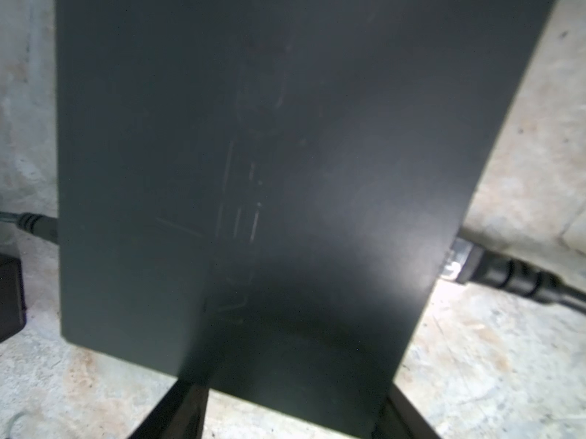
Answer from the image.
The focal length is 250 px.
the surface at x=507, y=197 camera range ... 0.079m
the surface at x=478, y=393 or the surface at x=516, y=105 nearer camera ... the surface at x=516, y=105
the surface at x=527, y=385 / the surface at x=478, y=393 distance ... 0.016m
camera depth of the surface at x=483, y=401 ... 0.095m
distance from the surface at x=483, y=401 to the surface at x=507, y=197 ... 0.072m
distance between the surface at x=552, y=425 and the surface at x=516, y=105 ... 0.108m
